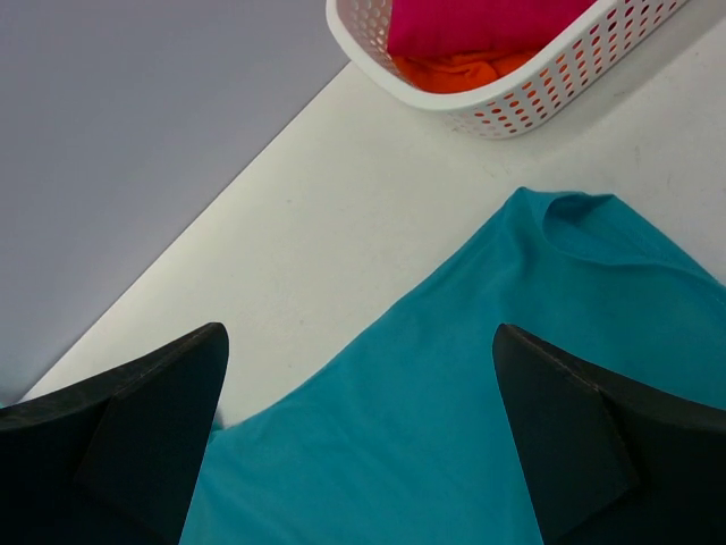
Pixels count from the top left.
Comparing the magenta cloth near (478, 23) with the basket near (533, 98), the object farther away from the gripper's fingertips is the magenta cloth.
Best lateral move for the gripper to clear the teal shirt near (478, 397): left.
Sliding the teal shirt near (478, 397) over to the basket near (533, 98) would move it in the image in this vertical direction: up.
